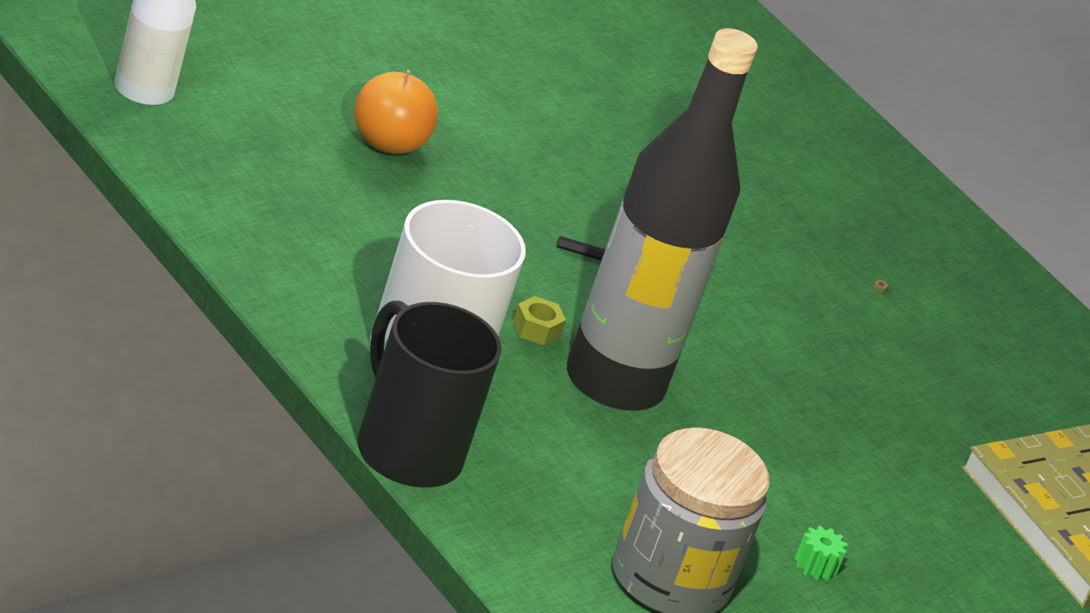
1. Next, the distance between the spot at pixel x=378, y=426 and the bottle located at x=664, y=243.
The real-world distance between the spot at pixel x=378, y=426 and the bottle located at x=664, y=243 is approximately 24 centimetres.
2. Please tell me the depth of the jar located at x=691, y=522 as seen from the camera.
The depth of the jar located at x=691, y=522 is 241 centimetres.
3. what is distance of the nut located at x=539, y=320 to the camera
The camera is separated from the nut located at x=539, y=320 by 266 centimetres.
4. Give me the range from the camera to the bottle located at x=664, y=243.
The bottle located at x=664, y=243 lies at roughly 254 centimetres from the camera.
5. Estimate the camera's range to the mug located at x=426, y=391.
The mug located at x=426, y=391 lies at roughly 245 centimetres from the camera.
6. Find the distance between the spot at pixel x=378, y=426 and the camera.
As far as I can tell, the spot at pixel x=378, y=426 is 248 centimetres from the camera.
